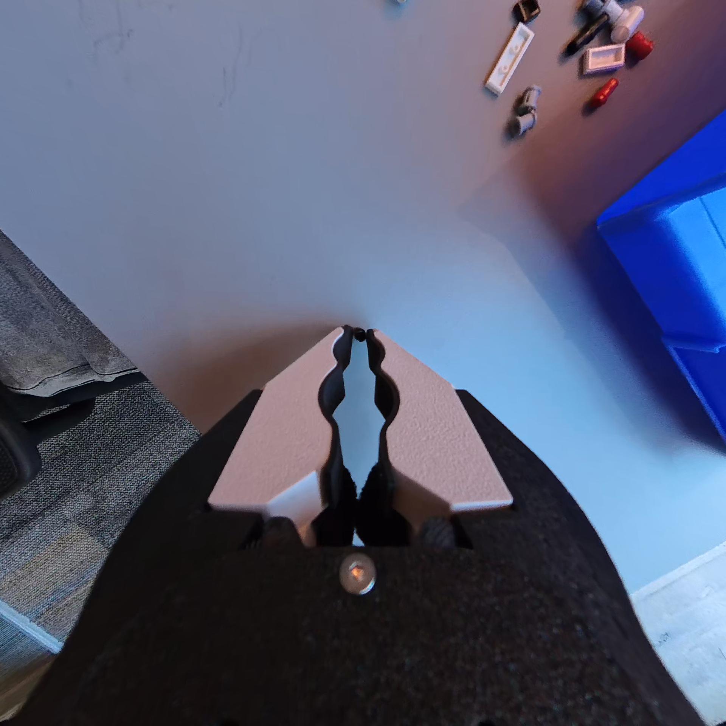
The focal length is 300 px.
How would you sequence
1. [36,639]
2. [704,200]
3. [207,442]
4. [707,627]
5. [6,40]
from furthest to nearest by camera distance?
1. [707,627]
2. [36,639]
3. [6,40]
4. [704,200]
5. [207,442]

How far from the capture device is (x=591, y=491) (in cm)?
19.0

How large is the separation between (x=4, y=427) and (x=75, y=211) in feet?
0.601

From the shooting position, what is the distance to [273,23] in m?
0.124

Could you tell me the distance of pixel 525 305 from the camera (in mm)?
159

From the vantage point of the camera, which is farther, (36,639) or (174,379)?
(36,639)

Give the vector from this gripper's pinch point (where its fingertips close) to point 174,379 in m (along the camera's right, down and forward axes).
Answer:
(-0.097, 0.024, 0.006)

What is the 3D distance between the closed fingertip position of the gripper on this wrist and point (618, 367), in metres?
0.146

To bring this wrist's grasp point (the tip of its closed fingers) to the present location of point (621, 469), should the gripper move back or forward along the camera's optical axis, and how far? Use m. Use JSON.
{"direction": "forward", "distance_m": 0.035}

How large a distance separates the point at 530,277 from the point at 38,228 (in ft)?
0.767

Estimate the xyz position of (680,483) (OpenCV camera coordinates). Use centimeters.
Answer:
(20.0, 7.6, 19.1)

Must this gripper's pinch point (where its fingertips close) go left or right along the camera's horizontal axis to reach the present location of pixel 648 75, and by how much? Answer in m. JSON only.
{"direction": "right", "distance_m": 0.128}

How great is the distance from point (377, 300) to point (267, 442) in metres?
0.098

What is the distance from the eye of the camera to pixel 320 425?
0.270ft

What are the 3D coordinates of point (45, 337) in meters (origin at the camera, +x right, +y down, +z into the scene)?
(-0.313, -0.025, 0.300)

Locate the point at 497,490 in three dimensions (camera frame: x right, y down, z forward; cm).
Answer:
(2.9, 2.8, 6.6)

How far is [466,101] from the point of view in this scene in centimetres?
13.5

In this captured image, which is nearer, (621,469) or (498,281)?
(498,281)

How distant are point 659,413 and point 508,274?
12.7 cm

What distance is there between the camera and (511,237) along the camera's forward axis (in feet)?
0.493

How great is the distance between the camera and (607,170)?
0.145 m

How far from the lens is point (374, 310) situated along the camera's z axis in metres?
0.156

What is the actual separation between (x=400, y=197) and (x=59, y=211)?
0.154 metres

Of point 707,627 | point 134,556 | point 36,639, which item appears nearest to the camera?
point 134,556

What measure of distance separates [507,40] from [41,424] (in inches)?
24.19

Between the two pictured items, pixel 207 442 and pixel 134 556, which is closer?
pixel 134 556

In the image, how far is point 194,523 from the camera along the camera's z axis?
0.060 m
